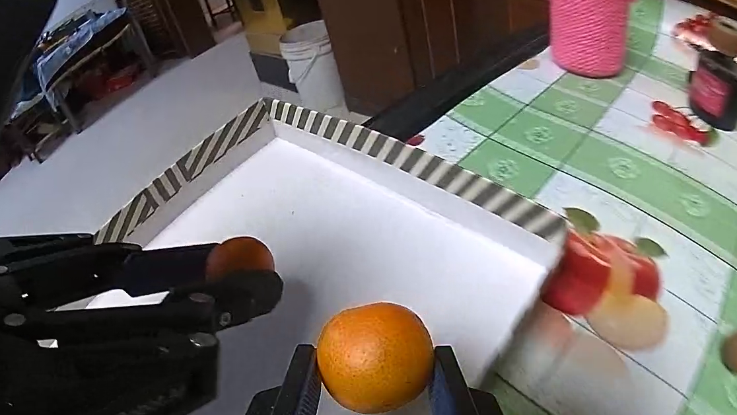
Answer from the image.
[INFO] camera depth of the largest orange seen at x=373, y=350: 4 in
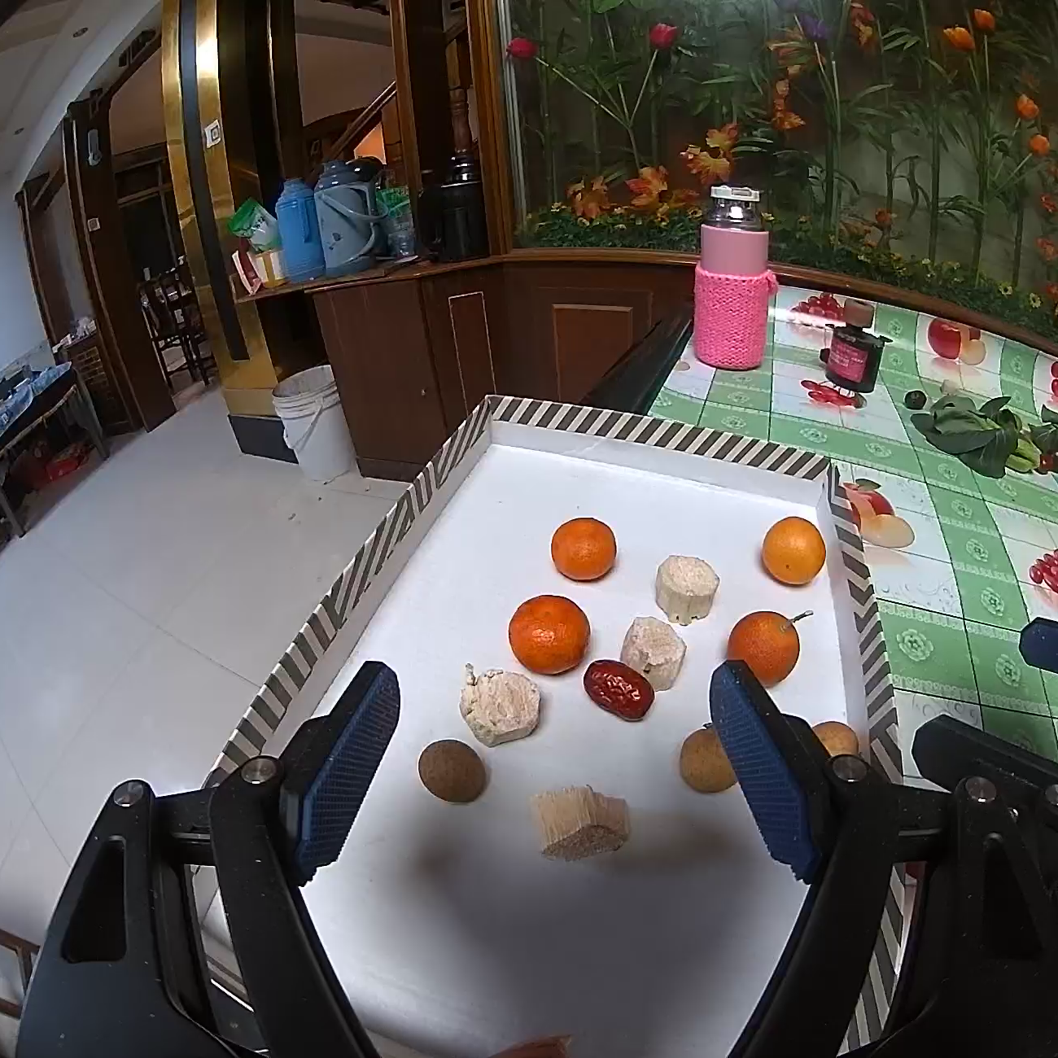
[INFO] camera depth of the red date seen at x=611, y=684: 7 in
